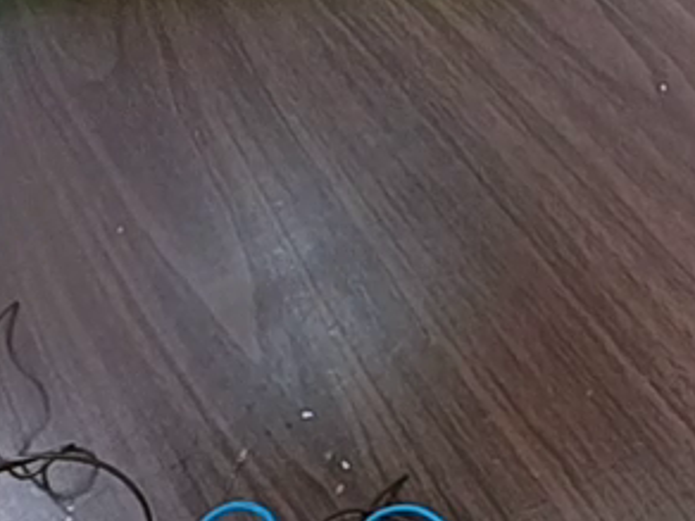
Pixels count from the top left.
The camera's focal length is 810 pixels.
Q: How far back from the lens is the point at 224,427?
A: around 265 mm
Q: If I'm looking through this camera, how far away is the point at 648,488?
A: around 224 mm
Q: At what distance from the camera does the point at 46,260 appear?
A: around 320 mm
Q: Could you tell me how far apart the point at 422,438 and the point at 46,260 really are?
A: around 174 mm
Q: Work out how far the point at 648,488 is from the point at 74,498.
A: around 190 mm
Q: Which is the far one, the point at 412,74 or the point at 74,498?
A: the point at 412,74
